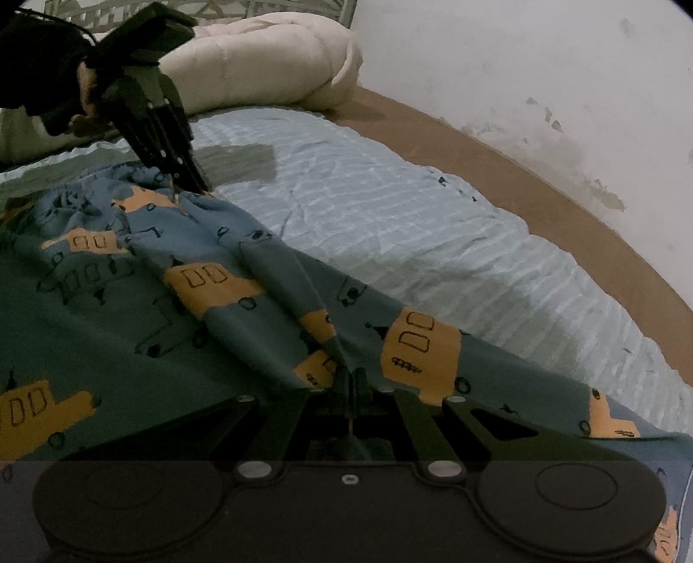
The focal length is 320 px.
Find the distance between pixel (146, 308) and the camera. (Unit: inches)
5.8 in
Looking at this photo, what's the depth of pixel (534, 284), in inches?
11.0 in
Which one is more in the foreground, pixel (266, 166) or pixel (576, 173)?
pixel (266, 166)
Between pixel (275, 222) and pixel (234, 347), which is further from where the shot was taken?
pixel (275, 222)
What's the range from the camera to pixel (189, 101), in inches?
17.4 in
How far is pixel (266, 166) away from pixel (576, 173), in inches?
41.2 in
